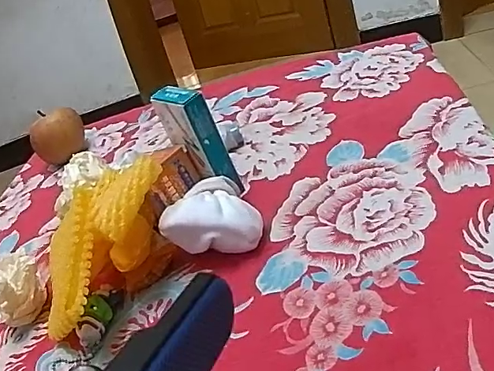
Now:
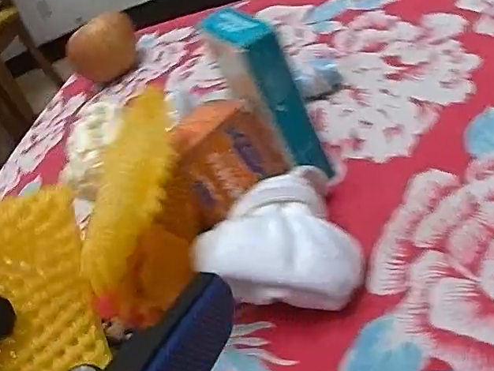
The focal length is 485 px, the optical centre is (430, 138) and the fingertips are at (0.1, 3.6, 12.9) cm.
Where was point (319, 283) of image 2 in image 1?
[238, 226]
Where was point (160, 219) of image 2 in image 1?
[136, 208]
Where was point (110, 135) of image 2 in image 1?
[93, 170]
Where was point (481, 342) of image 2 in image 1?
[339, 254]
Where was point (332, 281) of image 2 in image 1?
[246, 226]
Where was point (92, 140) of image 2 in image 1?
[81, 174]
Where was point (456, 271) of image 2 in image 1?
[322, 223]
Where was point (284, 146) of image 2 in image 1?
[210, 169]
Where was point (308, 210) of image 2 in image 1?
[229, 194]
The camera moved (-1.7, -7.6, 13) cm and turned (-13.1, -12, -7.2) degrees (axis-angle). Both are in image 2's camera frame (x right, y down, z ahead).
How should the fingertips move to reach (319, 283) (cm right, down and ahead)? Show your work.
Same point in image 1: (238, 226)
Lens distortion: large, but it mostly cancels out here
With the camera's turn undone = (238, 226) rotated by (13.1, 12, 7.2) degrees = (347, 95)
Disparity in y = 95 - 283 = -188 px
Pixels from centre = 95 - 138 = -43 px
Depth = (focal length * move down - pixels from centre * move ahead) / disparity = (485 * (-7.6) - (-43) * 13) / (-188) = (-3686 - (-559)) / (-188) = -3127 / (-188) = 16.6 cm
Right of the camera: about -4.0 cm
Down from the camera: about 5.2 cm
From the fingertips = (right, down, depth) - fingertips = (-4.0, 5.2, 16.6) - (0.1, 3.6, 12.9) = (-4.1, 1.6, 3.7) cm
Between the fingers? no
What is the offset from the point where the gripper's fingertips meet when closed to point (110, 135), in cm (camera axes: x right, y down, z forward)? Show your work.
Same point in image 1: (93, 170)
Lens distortion: too large to triangulate
Depth: about 20.7 cm
Right of the camera: about -16.2 cm
Down from the camera: about -0.1 cm
From the fingertips = (right, down, depth) - fingertips = (-16.2, -0.1, 20.7) - (0.1, 3.6, 12.9) = (-16.3, -3.7, 7.8) cm
Between the fingers? no
